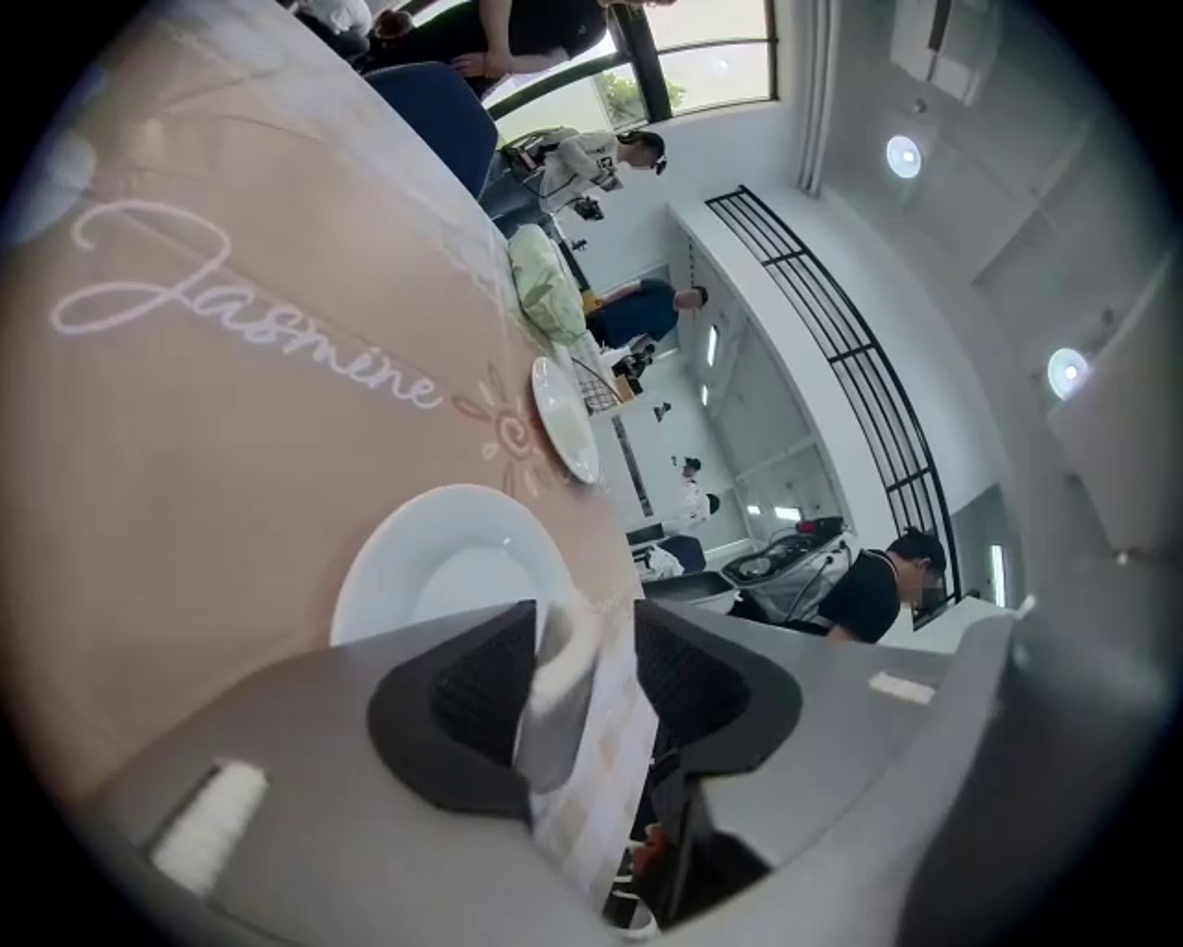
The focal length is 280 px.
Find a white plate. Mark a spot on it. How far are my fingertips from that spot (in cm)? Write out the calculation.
Where the fingertips would meet: at (611, 595), depth ≈ 11.0 cm
White plate: at (557, 396), depth ≈ 29.9 cm
Ahead = object depth - fingertip depth = 29.9 - 11.0 = 18.9 cm
Right of the fingertips ≈ -4.7 cm
Down from the fingertips ≈ -13.1 cm
Distance = √(ahead² + right² + down²) = √(18.9² + (-4.7)² + (-13.1)²) = 23.5 cm
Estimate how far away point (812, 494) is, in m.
2.920
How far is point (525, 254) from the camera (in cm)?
31.1
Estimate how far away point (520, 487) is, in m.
0.184
